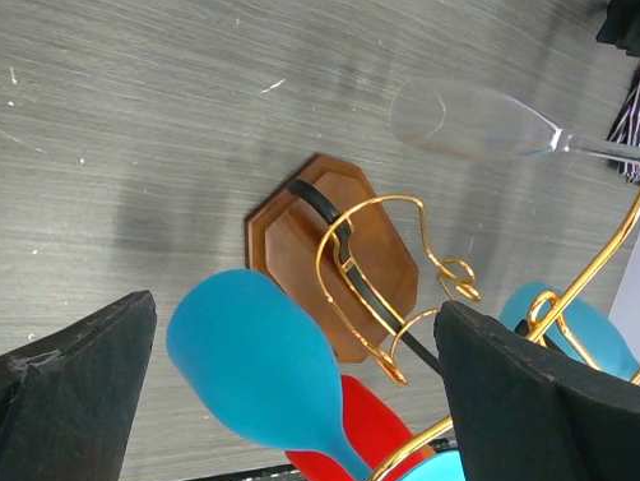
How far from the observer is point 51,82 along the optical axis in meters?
0.32

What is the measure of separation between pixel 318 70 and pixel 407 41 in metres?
0.10

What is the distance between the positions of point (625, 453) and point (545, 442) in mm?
22

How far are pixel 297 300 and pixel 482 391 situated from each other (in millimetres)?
352

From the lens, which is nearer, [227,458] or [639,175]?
[227,458]

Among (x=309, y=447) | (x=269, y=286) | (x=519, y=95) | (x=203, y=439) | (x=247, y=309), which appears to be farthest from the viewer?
(x=519, y=95)

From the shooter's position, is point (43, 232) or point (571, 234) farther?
point (571, 234)

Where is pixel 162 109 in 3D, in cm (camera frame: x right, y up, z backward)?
(-11.7, 9.7, -36.6)

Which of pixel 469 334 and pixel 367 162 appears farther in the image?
pixel 367 162

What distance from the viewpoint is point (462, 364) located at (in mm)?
127

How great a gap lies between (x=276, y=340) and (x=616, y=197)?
0.66 meters

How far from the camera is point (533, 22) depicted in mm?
543

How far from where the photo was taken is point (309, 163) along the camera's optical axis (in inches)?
17.37

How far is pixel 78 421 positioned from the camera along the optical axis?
96mm

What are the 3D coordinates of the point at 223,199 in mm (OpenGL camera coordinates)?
(-80, 34, -411)

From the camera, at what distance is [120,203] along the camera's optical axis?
0.37 m

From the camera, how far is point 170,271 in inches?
15.91

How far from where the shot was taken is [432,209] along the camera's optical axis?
0.54 meters

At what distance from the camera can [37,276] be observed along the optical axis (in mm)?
351

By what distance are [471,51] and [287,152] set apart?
22.6 cm

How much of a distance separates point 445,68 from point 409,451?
1.341 feet

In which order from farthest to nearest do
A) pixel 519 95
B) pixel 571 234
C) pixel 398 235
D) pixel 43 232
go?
pixel 571 234 → pixel 519 95 → pixel 398 235 → pixel 43 232

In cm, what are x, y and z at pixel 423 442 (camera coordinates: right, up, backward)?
(3.9, -7.6, -18.9)
